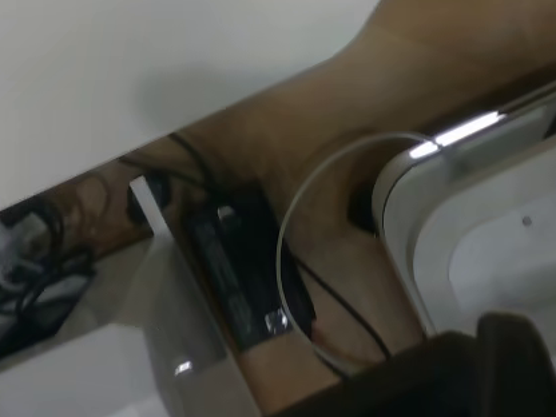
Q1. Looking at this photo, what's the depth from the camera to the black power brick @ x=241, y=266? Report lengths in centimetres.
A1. 121.2 centimetres

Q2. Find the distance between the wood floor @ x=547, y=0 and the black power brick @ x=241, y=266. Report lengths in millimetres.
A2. 616 millimetres

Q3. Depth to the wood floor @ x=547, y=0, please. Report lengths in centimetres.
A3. 122.3 centimetres

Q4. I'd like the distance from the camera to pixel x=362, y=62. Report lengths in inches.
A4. 48.0 inches

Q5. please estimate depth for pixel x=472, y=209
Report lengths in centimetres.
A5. 73.7 centimetres

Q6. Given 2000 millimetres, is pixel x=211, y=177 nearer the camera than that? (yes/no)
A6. yes

